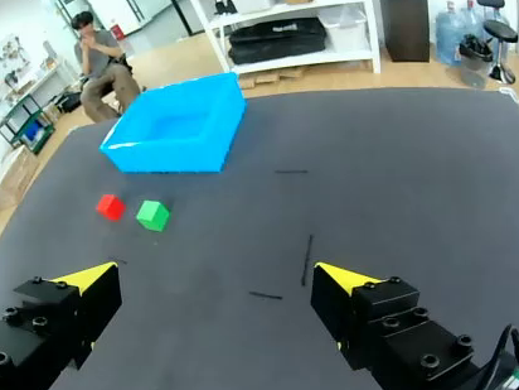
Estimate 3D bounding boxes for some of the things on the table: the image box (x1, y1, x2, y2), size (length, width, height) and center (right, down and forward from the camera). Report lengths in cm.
1. green cube: [136, 201, 170, 232], [3.7, 3.4, 2.7], [-14.3, 3.3, 35.0] cm

